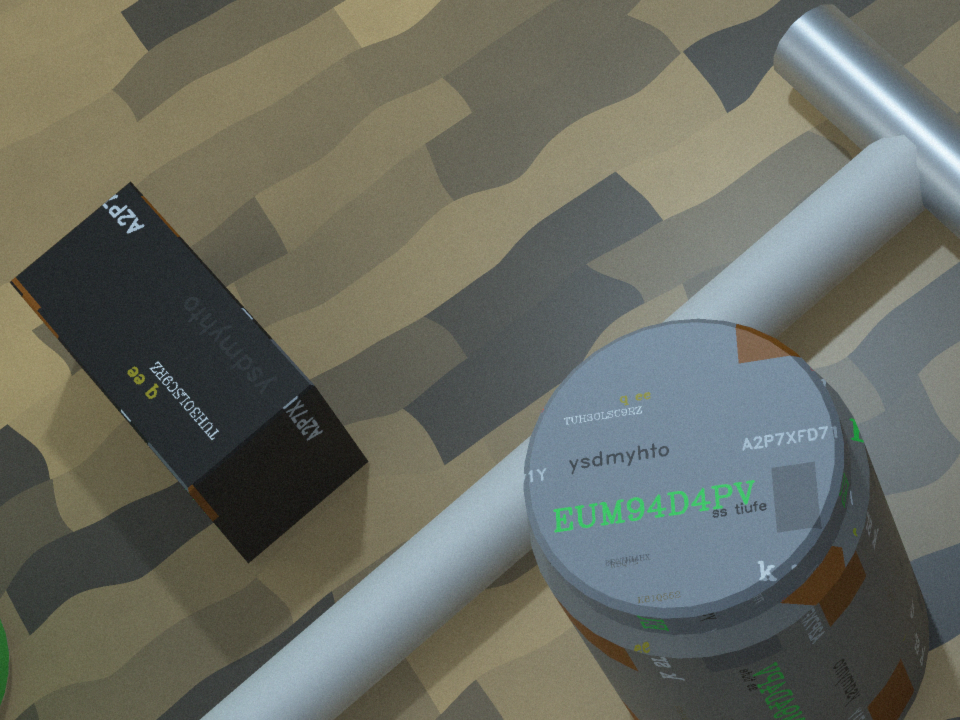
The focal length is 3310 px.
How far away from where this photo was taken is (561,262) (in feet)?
3.286

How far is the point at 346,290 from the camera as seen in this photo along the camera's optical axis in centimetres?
101.7

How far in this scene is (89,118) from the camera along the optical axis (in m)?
1.071

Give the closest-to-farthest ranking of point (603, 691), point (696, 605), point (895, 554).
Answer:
point (696, 605) < point (895, 554) < point (603, 691)

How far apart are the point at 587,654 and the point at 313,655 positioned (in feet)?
0.256

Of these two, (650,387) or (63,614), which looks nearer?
(650,387)

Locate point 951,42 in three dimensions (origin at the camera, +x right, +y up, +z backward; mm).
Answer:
(143, 96, -1000)

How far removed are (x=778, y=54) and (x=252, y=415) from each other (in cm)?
19.4

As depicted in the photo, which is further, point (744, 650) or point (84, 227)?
point (84, 227)

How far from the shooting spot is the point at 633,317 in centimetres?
98.7

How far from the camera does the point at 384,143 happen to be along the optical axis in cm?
103.7

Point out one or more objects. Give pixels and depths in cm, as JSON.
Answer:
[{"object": "jar", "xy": [723, 533], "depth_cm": 80.4}]

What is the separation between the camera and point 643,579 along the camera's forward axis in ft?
2.638

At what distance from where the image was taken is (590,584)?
0.807 metres

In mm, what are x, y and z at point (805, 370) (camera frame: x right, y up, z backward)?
(80, -3, -817)

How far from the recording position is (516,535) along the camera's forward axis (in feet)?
3.097

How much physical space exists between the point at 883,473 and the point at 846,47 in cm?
12.9

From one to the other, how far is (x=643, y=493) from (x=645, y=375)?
0.032 metres
